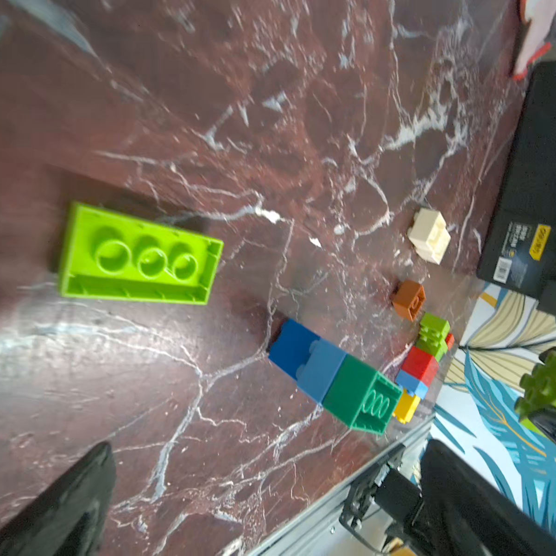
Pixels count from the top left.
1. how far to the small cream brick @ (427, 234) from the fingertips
It's 0.284 metres.
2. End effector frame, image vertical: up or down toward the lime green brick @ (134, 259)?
Shift up.
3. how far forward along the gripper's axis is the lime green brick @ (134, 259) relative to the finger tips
Around 0.057 metres forward.
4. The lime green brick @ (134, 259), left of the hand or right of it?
The lime green brick @ (134, 259)? left.
